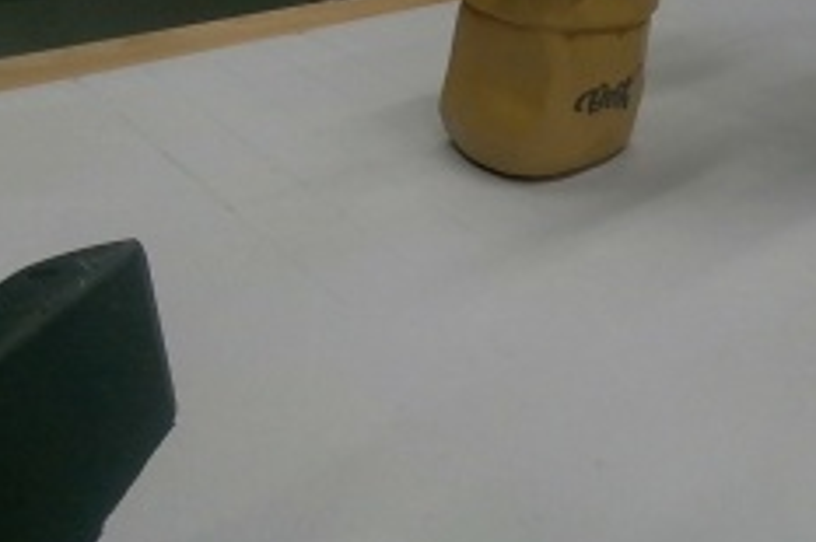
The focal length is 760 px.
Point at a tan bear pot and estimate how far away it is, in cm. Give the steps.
Location: (541, 92)
Opposite edges: (454, 43), (644, 75)
Size in pixels = √((644 - 454)² + (75 - 43)²) = 193 px
True size ≈ 7.5 cm
Depth = focal length · true size / size in pixels = 760 · 7.5 / 193 = 29.5 cm
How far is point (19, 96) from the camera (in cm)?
33.6
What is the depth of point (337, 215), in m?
0.275
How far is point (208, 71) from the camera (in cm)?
37.2
